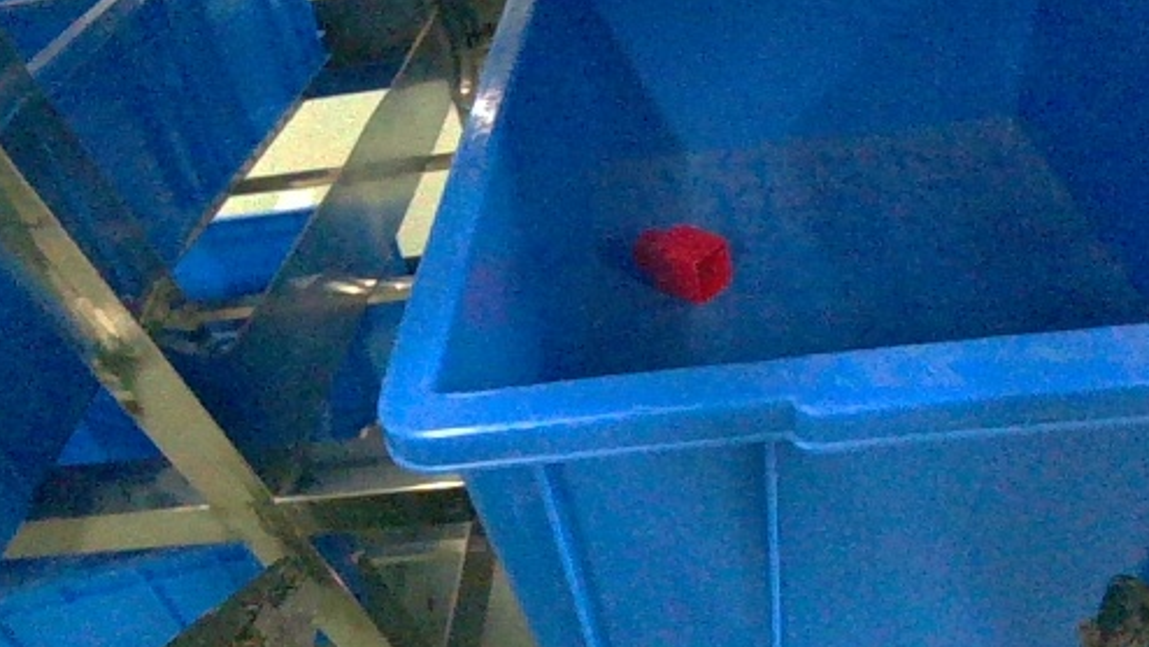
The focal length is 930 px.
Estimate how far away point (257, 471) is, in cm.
48.4
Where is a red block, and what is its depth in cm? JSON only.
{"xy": [684, 261], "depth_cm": 55.3}
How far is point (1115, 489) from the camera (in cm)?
26.8
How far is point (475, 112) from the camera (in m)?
0.418
